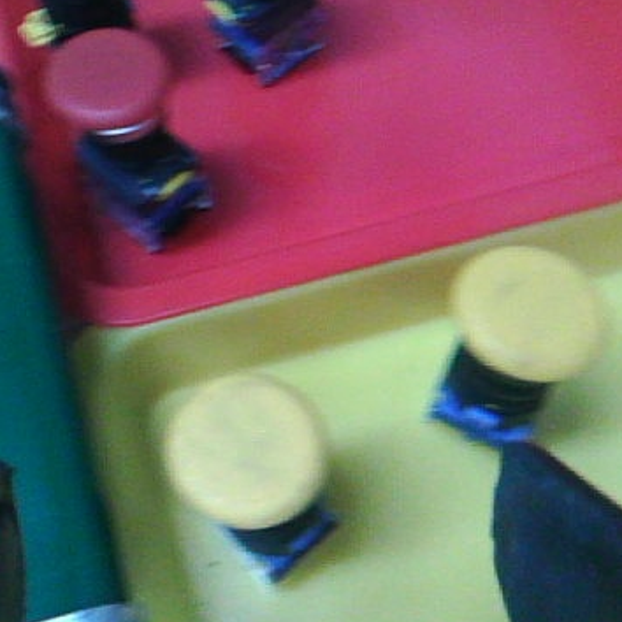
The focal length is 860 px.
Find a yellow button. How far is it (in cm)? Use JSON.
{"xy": [245, 441], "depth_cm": 20.5}
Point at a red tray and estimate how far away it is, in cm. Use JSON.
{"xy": [554, 48], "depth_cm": 35.2}
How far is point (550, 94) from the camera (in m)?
0.342
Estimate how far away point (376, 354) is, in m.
0.297
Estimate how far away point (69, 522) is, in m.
0.206
